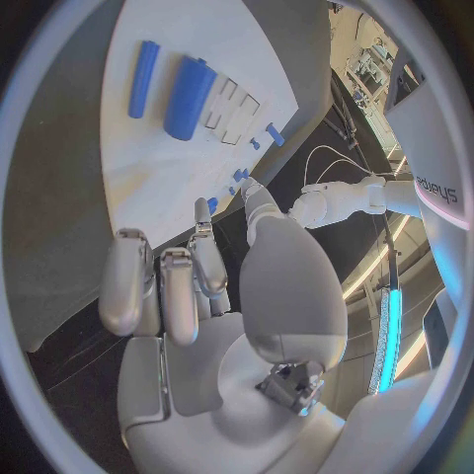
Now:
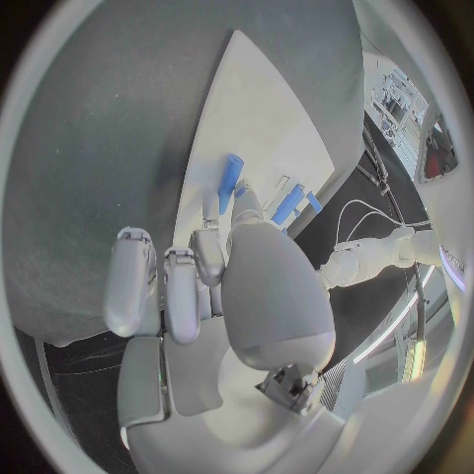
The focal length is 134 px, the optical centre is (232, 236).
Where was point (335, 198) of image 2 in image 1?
[301, 150]
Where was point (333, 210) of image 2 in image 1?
[299, 162]
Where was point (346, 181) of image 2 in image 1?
[313, 133]
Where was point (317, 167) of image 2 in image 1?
[277, 94]
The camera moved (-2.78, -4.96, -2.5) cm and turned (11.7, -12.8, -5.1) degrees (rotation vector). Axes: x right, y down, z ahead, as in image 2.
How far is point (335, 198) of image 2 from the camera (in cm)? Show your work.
Same point in image 1: (301, 150)
Lens distortion: too large to triangulate
Estimated depth ≈ 62.6 cm
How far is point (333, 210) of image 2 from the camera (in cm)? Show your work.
Same point in image 1: (299, 162)
Lens distortion: too large to triangulate
Estimated depth ≈ 64.6 cm
